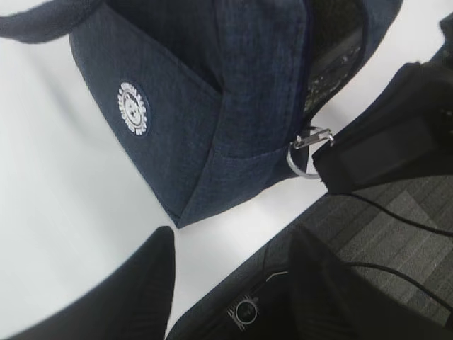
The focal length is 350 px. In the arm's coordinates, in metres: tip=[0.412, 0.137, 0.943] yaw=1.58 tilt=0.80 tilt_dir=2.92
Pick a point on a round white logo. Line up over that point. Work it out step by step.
Round white logo: pixel (132, 107)
Going straight down, the gripper lands at: (176, 284)
Gap right in the picture ~ -0.046 m
Gap up in the picture ~ 0.104 m
Picture right, in the arm's axes = (cos(yaw), sin(yaw)) = (cos(1.58), sin(1.58)) = (-0.009, 1.000)
Picture up, in the arm's axes = (-sin(yaw), cos(yaw)) = (-1.000, -0.009)
Move = gap right * picture right + gap up * picture up = -0.046 * (-0.009, 1.000) + 0.104 * (-1.000, -0.009) = (-0.104, -0.047) m
New position = tip + move = (0.412, 0.137) + (-0.104, -0.047) = (0.308, 0.090) m
Distance to move = sqrt((-0.104)**2 + (-0.047)**2) = 0.114 m
Lined up already (within 0.02 m)? 0.114 >= 0.02, so no
